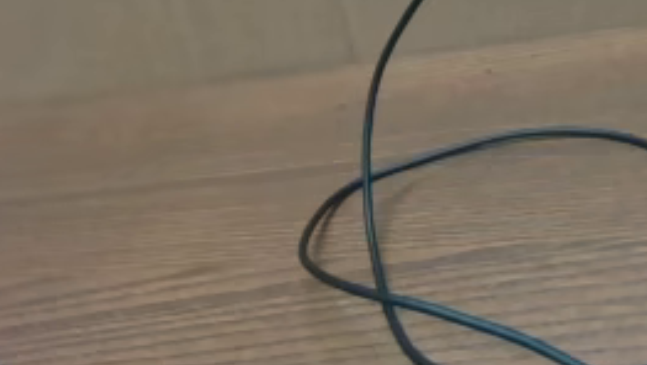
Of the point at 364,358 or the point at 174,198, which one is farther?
the point at 174,198

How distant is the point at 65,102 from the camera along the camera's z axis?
73.5 cm

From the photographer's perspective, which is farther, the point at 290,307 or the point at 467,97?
the point at 467,97

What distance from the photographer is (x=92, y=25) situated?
2.299 ft

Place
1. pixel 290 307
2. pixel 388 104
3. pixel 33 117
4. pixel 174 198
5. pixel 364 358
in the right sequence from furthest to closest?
pixel 33 117 → pixel 388 104 → pixel 174 198 → pixel 290 307 → pixel 364 358

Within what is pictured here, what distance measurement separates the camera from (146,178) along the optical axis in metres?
0.568

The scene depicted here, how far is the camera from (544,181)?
1.465 feet

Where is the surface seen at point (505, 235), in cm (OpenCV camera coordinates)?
(9.5, 2.7, 41.5)

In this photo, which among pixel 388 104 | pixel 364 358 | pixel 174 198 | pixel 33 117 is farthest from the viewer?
pixel 33 117

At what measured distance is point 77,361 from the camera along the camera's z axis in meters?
0.420

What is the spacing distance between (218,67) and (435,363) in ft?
1.333

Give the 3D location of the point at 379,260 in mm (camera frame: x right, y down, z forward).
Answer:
(30, 39, 420)

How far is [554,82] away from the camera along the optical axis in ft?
1.775

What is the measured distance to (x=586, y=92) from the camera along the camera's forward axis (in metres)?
0.519

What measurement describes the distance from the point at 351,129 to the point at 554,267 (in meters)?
0.211

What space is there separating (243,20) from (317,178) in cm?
21.3

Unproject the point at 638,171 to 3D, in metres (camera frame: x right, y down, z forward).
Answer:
(0.174, -0.006, 0.430)

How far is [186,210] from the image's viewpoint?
518 millimetres

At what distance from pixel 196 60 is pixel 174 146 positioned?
11.9 cm

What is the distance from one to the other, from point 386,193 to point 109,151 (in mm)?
248

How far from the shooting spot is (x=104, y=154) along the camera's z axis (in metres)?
0.621

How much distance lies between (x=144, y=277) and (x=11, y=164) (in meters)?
0.236

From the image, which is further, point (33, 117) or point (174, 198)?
point (33, 117)
